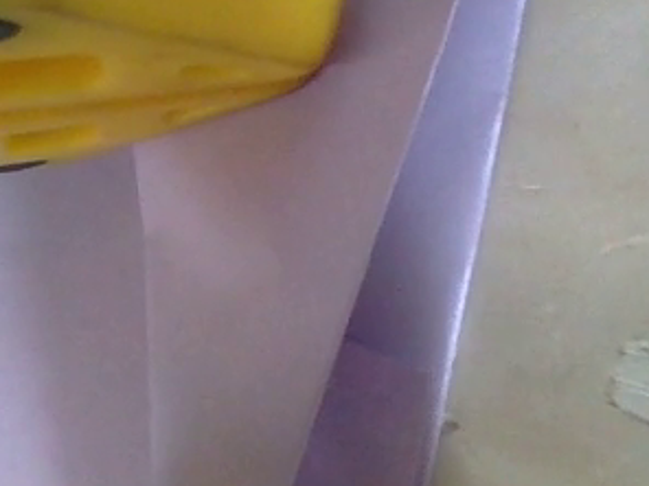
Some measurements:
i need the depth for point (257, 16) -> 70 mm
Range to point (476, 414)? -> 91 mm
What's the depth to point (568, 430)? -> 87 mm
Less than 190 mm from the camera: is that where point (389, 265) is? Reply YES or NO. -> YES
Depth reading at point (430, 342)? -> 94 mm
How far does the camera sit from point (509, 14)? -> 94 mm
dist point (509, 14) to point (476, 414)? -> 42 mm
